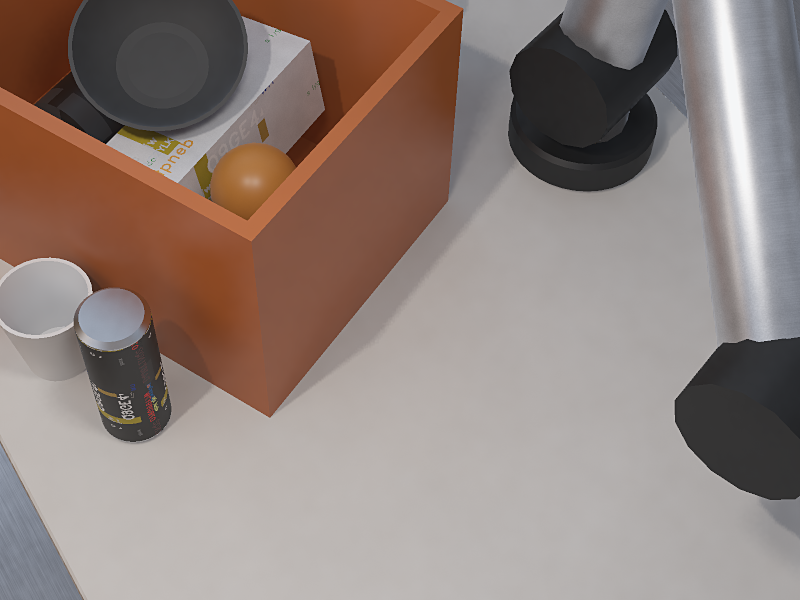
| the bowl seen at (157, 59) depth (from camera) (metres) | 1.041 |
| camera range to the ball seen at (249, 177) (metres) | 0.982 |
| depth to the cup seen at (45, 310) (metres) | 1.081 |
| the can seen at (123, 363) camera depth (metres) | 0.951 |
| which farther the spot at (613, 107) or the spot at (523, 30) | spot at (523, 30) |
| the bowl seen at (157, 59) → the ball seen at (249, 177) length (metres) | 0.135 |
